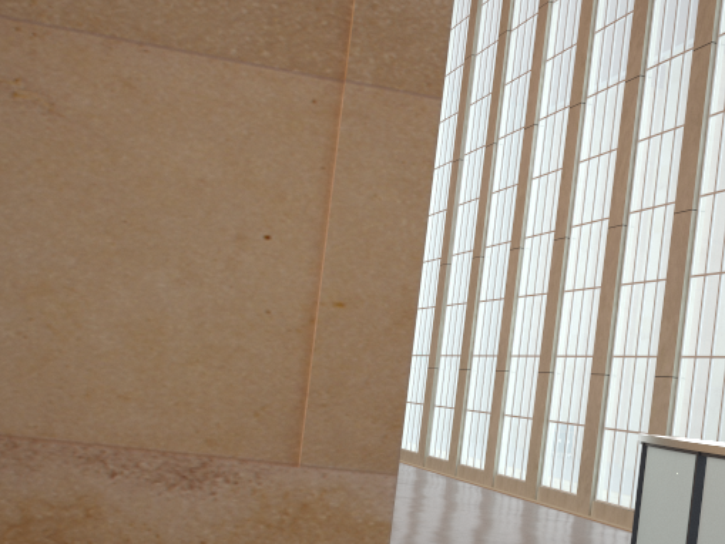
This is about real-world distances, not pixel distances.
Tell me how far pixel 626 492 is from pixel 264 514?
864 inches

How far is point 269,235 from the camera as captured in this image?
6734mm

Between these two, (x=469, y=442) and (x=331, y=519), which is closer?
(x=331, y=519)

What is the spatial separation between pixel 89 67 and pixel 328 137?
1269 millimetres

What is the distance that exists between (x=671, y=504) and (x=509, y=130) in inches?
1034

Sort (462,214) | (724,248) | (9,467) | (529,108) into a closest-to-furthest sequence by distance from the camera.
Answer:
(9,467)
(724,248)
(529,108)
(462,214)

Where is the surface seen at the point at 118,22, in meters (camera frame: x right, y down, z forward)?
(-1.23, -1.26, 6.61)

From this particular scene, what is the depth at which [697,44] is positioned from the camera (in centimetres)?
2704

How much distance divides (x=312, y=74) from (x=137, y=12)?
95cm

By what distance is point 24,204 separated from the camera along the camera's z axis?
21.1 ft

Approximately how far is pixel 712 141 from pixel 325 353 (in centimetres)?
2088

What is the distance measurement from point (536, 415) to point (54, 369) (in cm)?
2704

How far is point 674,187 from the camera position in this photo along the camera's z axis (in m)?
27.3

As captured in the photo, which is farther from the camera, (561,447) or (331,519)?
(561,447)

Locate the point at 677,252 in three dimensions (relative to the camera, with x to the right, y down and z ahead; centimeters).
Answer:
(663, -40, 2643)

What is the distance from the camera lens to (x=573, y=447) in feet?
99.6

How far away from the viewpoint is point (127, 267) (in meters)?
6.54

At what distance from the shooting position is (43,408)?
639cm

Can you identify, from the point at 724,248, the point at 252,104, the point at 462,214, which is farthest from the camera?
the point at 462,214

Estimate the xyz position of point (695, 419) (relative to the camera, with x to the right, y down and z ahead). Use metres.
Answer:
(6.68, 2.94, 24.86)

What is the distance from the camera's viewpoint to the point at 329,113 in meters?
6.86

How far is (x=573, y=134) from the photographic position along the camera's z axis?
33.0 meters

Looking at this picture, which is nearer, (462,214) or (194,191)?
(194,191)
